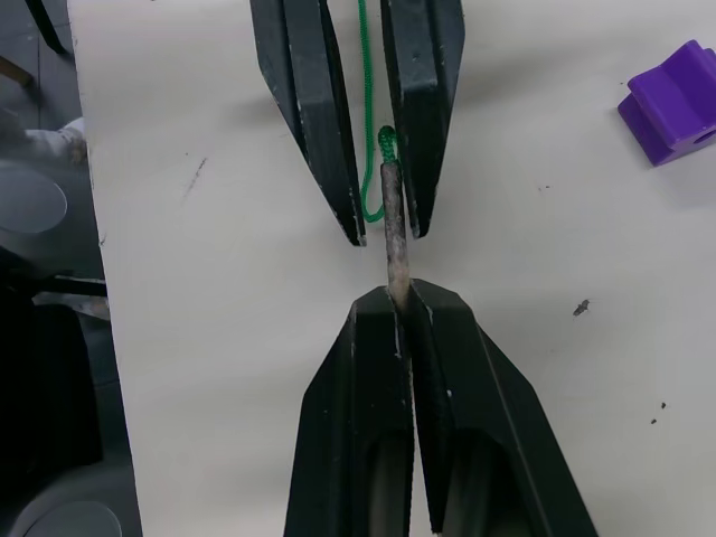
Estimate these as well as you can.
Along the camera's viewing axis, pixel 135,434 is 5.9 in out.
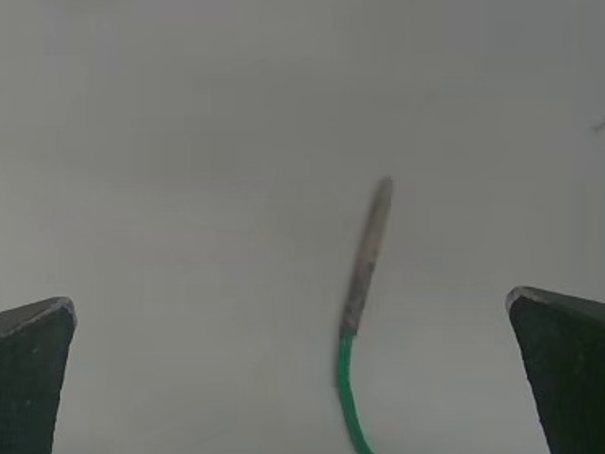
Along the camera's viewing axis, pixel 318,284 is 6.8 in out.
